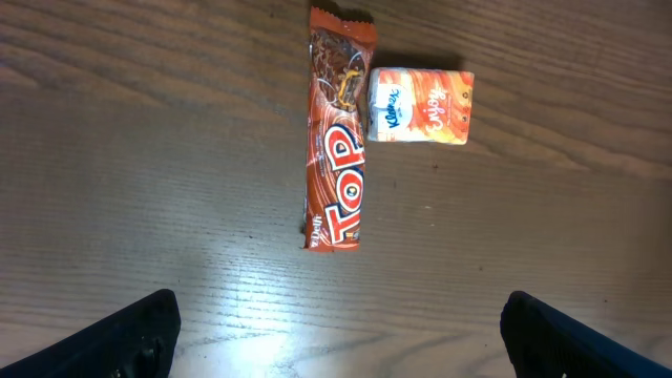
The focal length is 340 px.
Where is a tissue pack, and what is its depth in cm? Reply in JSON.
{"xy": [420, 106], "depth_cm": 24.1}
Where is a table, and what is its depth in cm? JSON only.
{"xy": [126, 159], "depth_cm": 24.2}
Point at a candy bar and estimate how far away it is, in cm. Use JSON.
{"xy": [335, 159], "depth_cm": 24.9}
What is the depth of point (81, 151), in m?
0.23
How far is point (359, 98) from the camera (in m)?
0.24
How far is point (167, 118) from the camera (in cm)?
24.0
